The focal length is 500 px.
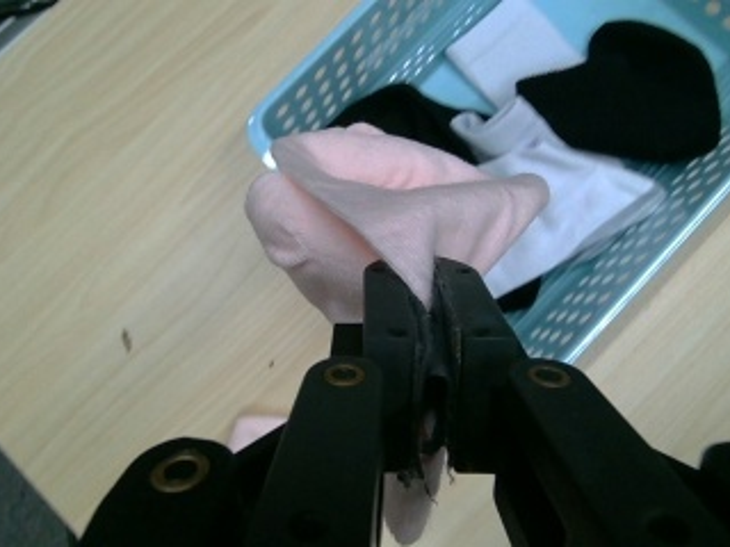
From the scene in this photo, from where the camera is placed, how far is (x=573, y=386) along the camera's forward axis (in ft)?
0.226

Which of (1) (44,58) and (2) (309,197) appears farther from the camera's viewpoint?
(1) (44,58)

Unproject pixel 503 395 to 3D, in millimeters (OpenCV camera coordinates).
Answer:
(21, 18, 74)

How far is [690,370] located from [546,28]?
9.98 inches

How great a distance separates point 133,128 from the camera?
1.168 ft

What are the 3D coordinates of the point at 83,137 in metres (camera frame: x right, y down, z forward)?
(-0.202, -0.097, 0.357)

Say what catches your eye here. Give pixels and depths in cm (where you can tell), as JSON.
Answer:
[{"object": "pink sock", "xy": [382, 210]}, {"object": "basket", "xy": [614, 279], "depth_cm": 27.1}]

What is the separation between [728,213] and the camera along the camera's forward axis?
33.3 centimetres

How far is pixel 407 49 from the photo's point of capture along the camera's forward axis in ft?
1.111

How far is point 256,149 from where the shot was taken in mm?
264

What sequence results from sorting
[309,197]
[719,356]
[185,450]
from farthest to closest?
[719,356] → [309,197] → [185,450]

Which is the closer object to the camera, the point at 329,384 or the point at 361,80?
the point at 329,384

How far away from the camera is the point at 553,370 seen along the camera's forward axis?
0.239 feet

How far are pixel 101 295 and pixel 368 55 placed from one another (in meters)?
0.242

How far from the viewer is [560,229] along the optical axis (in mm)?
307

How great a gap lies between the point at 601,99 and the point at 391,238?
0.883 feet

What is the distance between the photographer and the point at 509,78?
1.112ft

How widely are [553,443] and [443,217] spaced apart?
0.052 m
